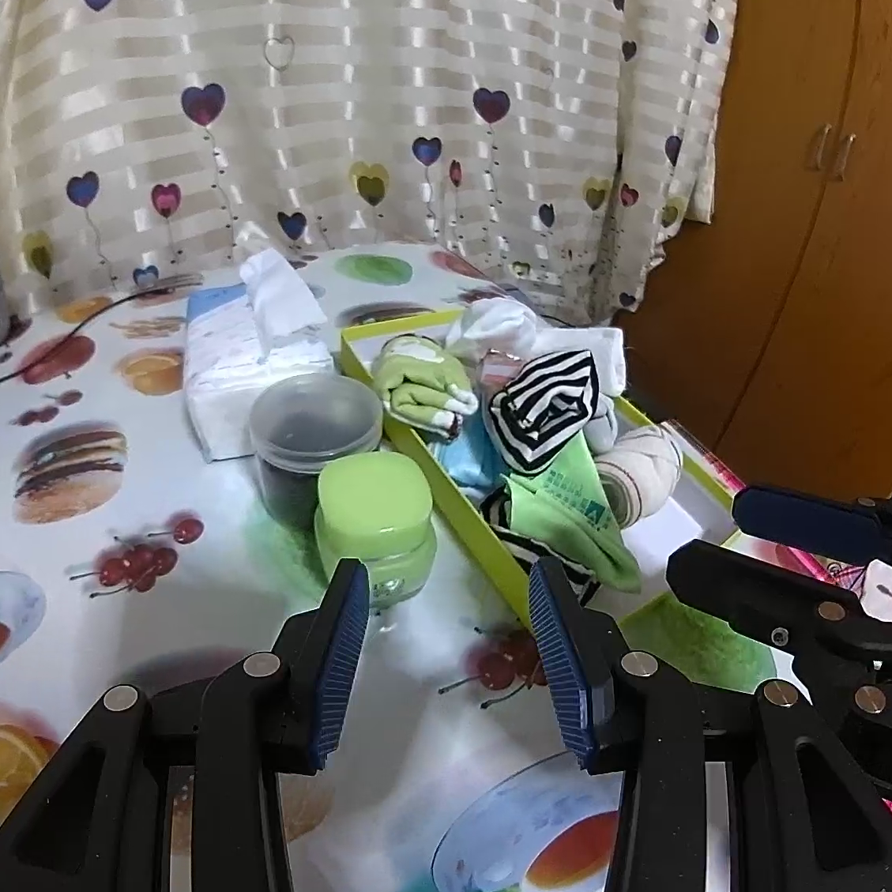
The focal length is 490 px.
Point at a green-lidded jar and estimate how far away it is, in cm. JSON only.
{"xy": [374, 509], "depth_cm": 19.8}
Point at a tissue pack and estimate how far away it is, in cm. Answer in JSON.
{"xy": [230, 363], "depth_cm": 25.5}
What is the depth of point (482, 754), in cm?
17.7
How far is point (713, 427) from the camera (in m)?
0.992
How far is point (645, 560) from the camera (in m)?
0.264
